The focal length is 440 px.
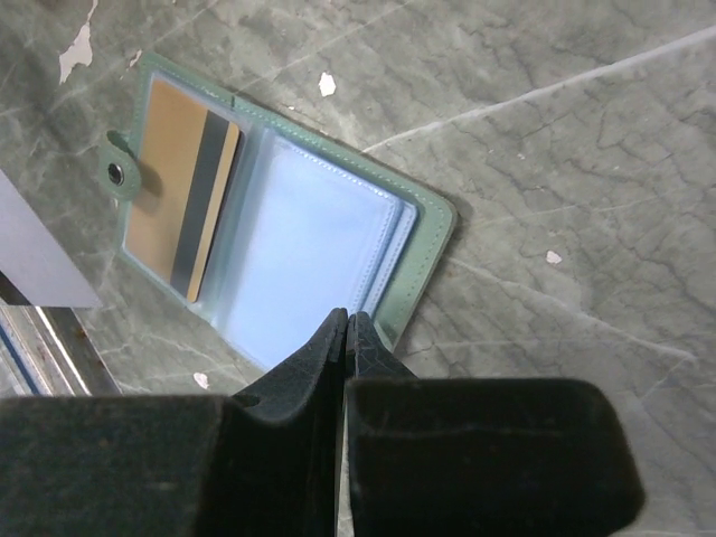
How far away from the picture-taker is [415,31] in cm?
13.9

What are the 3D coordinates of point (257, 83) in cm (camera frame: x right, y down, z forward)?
(-4.3, -7.1, 17.2)

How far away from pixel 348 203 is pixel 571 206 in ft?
0.234

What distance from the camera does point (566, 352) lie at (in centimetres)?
13.9

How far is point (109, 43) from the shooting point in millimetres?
206

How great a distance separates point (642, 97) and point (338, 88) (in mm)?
95

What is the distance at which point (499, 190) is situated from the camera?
138 mm

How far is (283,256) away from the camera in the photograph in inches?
6.84

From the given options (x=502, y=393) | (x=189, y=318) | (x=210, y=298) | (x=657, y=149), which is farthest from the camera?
(x=189, y=318)

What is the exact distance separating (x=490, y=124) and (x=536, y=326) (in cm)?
6.6

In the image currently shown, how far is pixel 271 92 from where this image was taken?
6.69 inches

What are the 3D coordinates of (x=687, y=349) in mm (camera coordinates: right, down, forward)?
(91, 24, 123)

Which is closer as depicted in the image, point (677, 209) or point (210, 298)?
point (677, 209)

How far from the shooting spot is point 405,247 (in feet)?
0.497

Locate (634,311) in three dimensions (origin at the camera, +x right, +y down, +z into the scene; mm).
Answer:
(79, 14, 128)

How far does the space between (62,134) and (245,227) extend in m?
0.144

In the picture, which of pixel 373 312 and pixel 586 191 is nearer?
pixel 586 191

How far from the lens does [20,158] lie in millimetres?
265

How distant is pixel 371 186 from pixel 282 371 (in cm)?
7.8

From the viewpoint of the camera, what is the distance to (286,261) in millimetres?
173

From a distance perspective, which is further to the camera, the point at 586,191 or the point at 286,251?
the point at 286,251

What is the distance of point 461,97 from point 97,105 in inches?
7.38

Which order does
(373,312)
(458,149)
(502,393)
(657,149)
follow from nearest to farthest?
(502,393) < (657,149) < (458,149) < (373,312)
